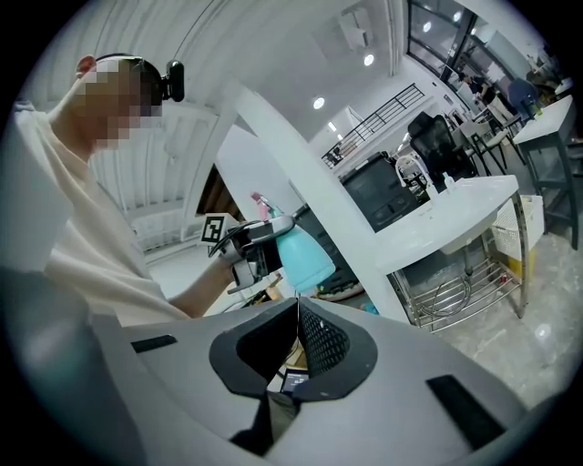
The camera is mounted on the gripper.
From the lens, the surface at (344, 262) is about 3.9 feet away.
Measured from the camera, the surface at (202, 180) is 5.8 feet away.
The camera sees the surface at (177, 201) at a depth of 6.3 feet.
The camera depth at the surface at (205, 284) is 0.8 feet.
A straight line from the surface at (387, 117) to the surface at (205, 284) would be 24.4 feet long.
The estimated depth of the surface at (234, 182) from the camera is 5.0 feet.
From where the picture was taken, the surface at (388, 206) is about 3.4 feet away.
